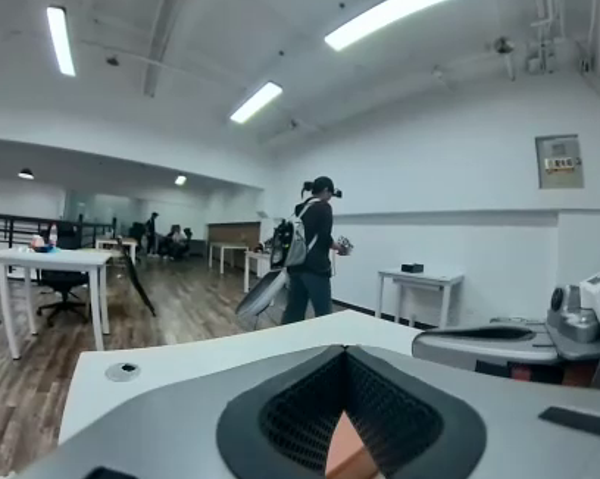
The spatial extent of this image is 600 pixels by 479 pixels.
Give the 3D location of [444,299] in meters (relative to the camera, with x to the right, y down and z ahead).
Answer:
(1.286, 0.551, 1.702)

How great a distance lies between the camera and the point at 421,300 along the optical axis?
2.355 meters

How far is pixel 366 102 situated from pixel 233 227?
4299 mm

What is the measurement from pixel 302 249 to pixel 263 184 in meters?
3.619

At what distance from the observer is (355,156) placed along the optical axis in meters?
3.163

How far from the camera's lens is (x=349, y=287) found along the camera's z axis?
10.786 feet

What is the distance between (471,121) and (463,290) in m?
1.935

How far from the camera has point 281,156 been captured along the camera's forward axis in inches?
184.01

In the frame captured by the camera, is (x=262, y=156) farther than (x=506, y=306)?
Yes

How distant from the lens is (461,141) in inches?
77.39

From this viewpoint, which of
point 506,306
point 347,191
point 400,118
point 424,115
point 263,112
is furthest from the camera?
point 263,112

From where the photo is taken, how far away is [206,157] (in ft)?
13.438

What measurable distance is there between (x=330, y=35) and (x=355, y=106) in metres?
1.534

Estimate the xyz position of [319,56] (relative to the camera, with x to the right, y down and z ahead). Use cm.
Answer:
(16.2, -229.8, 233.0)

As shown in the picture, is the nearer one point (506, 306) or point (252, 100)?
point (506, 306)

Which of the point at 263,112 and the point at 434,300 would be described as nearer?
the point at 434,300

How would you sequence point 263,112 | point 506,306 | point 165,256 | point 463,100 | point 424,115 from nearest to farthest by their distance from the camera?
point 506,306, point 463,100, point 424,115, point 263,112, point 165,256

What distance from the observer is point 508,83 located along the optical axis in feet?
4.815

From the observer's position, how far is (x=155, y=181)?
204.77 inches

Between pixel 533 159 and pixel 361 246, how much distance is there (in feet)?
7.830

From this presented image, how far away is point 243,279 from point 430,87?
485.7 cm

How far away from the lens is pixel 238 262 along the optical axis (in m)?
5.904

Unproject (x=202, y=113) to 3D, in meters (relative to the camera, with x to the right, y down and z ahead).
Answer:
(-1.944, -2.379, 3.905)
